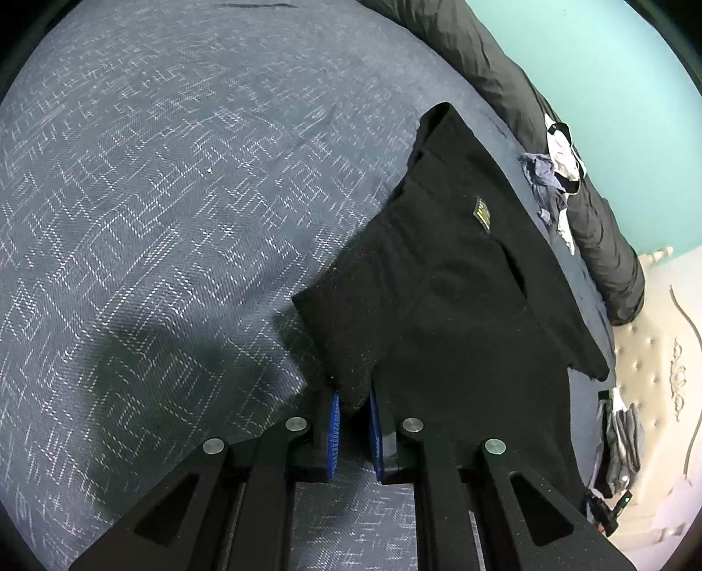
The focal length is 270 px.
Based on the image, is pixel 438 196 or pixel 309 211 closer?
pixel 309 211

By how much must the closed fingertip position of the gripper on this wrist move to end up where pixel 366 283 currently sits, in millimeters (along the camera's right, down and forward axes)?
(7, -42, 5)

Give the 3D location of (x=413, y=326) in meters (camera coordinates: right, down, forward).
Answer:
(0.035, 0.016, 0.150)

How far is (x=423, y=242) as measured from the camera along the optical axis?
0.543 ft

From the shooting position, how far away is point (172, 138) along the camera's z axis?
100 mm

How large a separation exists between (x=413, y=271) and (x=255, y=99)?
0.156m

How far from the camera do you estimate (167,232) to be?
0.311 feet

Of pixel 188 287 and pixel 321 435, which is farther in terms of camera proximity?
pixel 188 287

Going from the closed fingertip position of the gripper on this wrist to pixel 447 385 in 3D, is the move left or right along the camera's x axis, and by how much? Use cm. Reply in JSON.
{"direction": "right", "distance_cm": 5.9}

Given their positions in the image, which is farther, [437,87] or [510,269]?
[437,87]

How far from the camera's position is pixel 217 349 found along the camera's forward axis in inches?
3.89

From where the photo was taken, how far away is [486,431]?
0.164 metres

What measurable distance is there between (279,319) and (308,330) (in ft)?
0.046

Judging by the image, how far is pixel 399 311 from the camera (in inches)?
5.64

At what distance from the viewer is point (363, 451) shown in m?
0.124

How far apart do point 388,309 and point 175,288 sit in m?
0.102

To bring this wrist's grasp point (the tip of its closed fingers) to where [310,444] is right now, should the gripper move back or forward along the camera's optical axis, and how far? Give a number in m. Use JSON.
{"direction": "back", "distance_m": 0.061}

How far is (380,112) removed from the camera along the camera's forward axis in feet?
0.720

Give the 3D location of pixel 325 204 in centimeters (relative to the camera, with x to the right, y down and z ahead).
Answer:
(-1.5, -5.4, 14.8)

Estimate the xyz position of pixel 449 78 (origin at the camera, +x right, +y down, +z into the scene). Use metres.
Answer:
(0.235, -0.530, 0.455)

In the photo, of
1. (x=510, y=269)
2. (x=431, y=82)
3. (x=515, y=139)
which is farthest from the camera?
(x=515, y=139)

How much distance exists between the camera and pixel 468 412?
15.8 cm

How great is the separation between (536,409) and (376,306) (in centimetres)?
22.8

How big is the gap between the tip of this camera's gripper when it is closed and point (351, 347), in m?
0.021

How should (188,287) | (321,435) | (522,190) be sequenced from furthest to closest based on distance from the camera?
1. (522,190)
2. (188,287)
3. (321,435)

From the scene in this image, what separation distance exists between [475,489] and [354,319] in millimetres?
87

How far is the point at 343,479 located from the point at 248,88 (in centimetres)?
24.9
